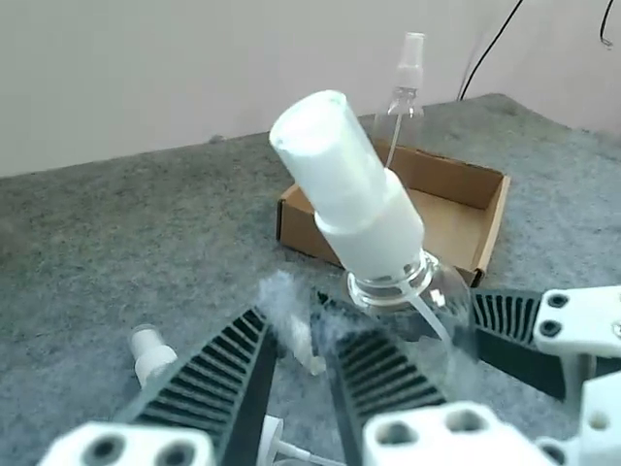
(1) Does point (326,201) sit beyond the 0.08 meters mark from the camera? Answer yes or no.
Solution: yes
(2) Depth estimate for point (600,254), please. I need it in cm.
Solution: 37.4 centimeters
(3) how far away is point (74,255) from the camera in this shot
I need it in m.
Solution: 0.319 meters
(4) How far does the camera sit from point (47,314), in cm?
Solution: 27.4 centimeters
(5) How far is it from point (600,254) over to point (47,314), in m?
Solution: 0.423 meters
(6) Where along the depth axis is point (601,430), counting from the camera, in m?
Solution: 0.087 meters
